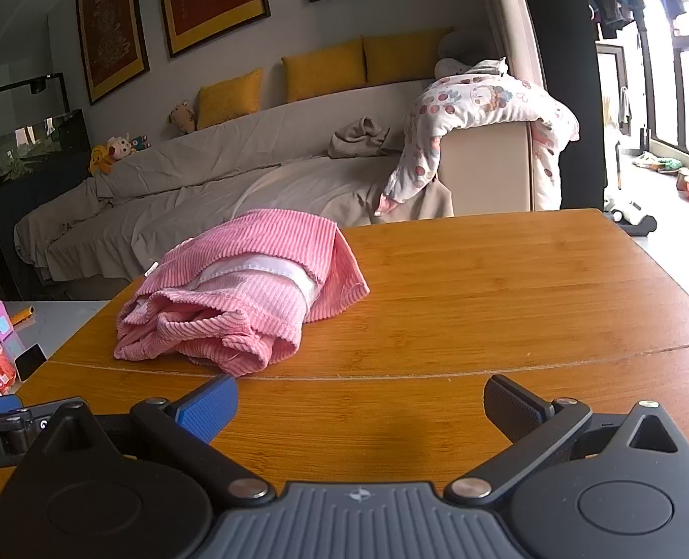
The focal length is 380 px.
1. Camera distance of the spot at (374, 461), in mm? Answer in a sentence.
I'd estimate 163 mm.
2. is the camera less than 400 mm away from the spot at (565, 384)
yes
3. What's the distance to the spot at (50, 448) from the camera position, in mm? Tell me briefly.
Close to 63 mm.
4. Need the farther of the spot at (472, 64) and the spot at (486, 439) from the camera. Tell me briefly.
the spot at (472, 64)
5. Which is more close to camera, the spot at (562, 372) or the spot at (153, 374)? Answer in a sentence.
The spot at (562, 372) is closer to the camera.
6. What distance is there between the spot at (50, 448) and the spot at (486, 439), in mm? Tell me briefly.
172 mm or so.
